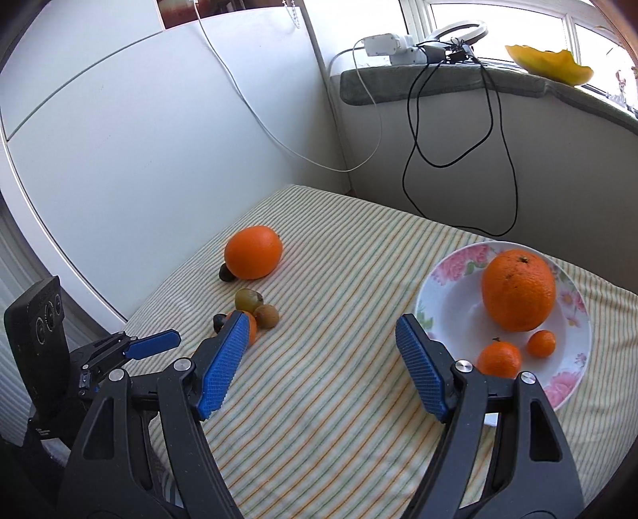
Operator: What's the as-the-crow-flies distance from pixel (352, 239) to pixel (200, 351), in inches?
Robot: It's about 10.0 inches.
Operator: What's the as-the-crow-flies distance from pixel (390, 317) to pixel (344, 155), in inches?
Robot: It's about 19.0 inches.
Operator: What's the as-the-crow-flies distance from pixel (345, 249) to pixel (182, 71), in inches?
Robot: It's about 15.1 inches.
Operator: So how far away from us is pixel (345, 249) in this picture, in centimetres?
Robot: Approximately 30.4 centimetres.
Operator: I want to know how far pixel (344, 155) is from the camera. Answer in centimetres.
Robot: It's roughly 59.3 centimetres from the lens.
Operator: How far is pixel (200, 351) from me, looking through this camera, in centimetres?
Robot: Somewhere near 8.1 centimetres.
